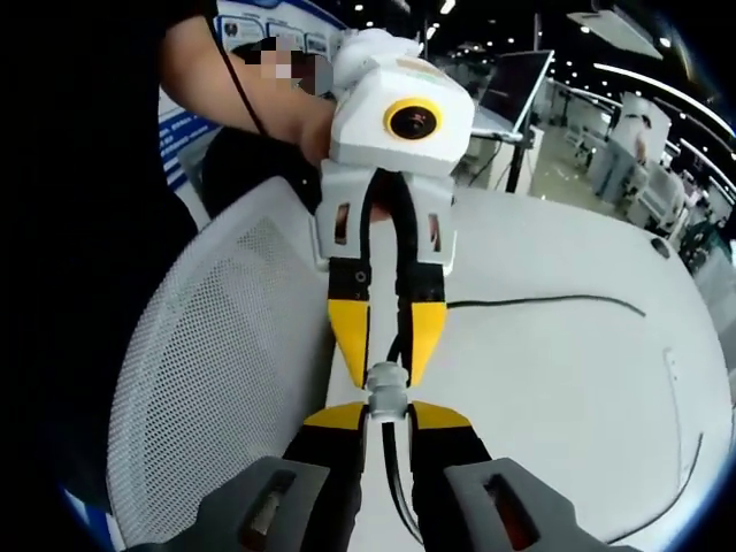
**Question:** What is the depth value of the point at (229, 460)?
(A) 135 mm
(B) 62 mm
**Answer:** A

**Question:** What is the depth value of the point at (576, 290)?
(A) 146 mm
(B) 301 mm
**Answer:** B

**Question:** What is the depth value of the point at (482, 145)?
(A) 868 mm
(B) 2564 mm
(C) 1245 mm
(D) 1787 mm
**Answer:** D

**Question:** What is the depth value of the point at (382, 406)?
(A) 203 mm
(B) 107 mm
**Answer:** B

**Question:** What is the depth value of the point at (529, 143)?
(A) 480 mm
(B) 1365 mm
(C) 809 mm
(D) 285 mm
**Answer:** A

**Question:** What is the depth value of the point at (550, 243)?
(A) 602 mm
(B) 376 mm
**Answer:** B

